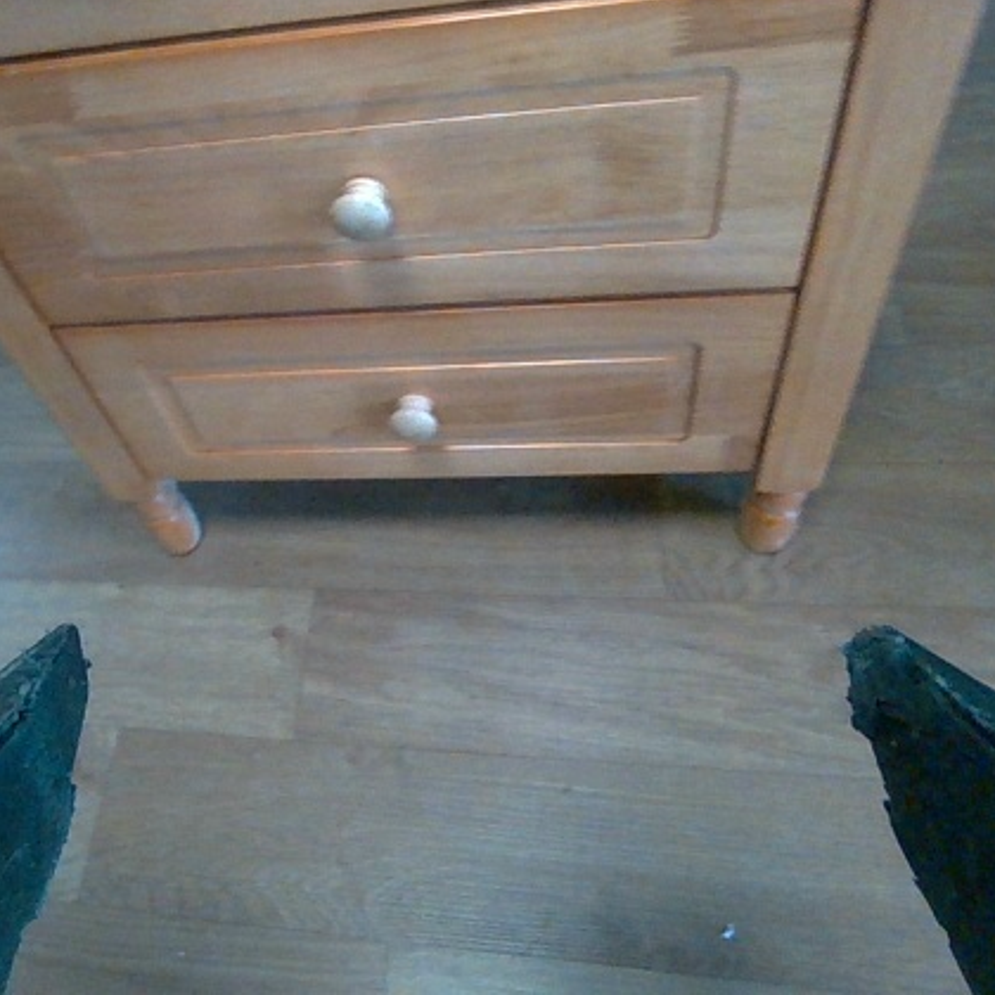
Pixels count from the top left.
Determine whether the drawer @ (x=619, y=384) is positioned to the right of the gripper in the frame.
Yes
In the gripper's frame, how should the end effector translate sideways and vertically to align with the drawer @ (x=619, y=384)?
The sideways and vertical offset from the gripper's axis to the drawer @ (x=619, y=384) is 117 mm right and 152 mm down.
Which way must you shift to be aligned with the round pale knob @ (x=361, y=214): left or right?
Left, I think.
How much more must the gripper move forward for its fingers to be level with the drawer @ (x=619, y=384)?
Around 362 mm to go.
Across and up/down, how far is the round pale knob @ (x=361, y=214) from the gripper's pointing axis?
It's 15 mm left and 46 mm down in the gripper's frame.
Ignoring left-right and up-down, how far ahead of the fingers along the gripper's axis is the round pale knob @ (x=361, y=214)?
Around 309 mm forward.
